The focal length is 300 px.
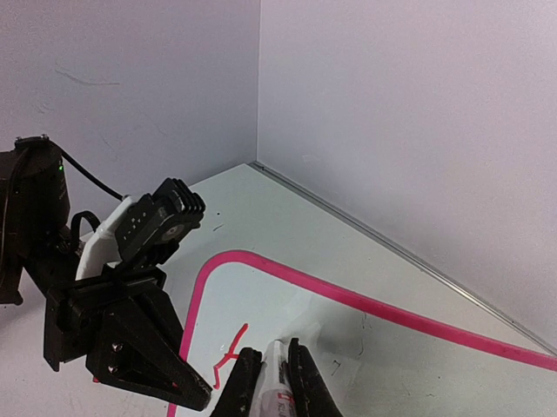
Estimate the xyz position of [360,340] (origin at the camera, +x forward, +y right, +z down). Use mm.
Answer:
(122, 40, 59)

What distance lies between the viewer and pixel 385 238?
1.805 ft

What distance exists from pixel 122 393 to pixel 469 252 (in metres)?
0.554

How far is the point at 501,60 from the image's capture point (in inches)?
11.05

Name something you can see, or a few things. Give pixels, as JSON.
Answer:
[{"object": "red scribble", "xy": [231, 351]}]

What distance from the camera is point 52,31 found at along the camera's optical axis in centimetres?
31.4

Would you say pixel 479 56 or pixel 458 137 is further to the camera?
pixel 458 137

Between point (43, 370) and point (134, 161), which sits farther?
point (134, 161)

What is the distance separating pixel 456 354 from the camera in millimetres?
104

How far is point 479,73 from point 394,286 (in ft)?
1.135

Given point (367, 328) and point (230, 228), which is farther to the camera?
point (230, 228)

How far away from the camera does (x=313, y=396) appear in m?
0.064

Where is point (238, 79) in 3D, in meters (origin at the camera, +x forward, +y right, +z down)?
(0.608, -0.072, -0.281)

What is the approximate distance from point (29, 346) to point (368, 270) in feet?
1.791

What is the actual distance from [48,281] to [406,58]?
51.0cm

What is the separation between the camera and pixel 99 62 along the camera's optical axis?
39.5 centimetres

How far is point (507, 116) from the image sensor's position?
1.007 ft

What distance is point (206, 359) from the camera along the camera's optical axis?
0.154 m
